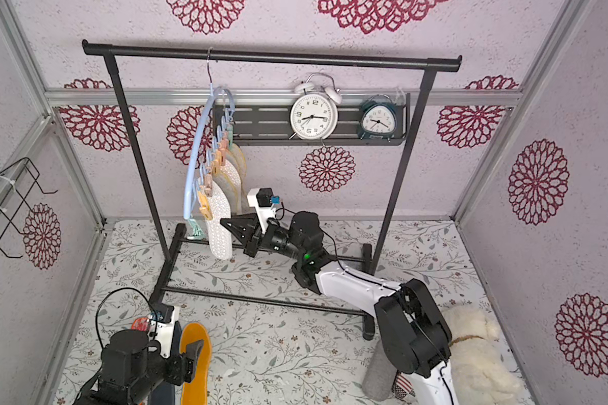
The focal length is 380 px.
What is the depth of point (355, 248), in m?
1.161
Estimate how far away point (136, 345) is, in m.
0.569
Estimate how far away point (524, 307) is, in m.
0.978
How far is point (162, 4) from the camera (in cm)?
80.3
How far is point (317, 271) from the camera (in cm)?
75.4
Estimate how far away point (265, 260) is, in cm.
113.7
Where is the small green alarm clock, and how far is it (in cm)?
(379, 120), 91.5 cm
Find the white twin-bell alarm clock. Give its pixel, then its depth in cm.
(314, 113), 89.3 cm
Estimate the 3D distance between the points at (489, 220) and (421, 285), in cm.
68.1
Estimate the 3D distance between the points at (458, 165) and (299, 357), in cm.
74.2
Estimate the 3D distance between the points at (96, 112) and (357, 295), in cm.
81.3
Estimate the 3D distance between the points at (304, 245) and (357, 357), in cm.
35.5
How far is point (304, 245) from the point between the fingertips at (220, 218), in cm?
20.4
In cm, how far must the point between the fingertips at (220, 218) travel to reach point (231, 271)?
29.3
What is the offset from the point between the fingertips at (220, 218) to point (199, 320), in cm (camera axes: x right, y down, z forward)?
-7.5, 25.6, 16.5
